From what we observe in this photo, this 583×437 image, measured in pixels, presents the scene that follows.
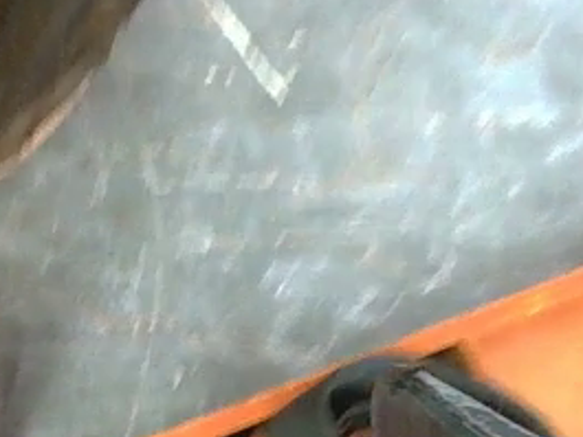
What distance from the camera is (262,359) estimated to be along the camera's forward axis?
328 mm

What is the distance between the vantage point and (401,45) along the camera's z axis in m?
0.37

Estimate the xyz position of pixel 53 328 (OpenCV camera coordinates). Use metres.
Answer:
(-0.081, 0.038, 0.316)

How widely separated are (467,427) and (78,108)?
0.25 metres

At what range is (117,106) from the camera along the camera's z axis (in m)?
0.34

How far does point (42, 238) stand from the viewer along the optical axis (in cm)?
32.3

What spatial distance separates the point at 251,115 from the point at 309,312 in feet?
0.24

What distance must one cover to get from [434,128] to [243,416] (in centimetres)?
14.2

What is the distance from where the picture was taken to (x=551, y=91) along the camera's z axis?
378mm

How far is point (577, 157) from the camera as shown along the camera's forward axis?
37.2 cm

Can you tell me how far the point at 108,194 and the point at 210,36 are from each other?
0.07 m

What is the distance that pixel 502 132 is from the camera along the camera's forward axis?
0.37m

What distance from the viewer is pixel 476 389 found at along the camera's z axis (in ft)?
0.88

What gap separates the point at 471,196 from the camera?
0.36m

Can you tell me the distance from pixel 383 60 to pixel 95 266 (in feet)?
0.43

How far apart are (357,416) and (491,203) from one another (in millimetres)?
122

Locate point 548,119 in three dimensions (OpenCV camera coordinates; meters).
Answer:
(0.092, -0.036, 0.374)

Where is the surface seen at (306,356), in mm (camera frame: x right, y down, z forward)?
(4, 48, 332)
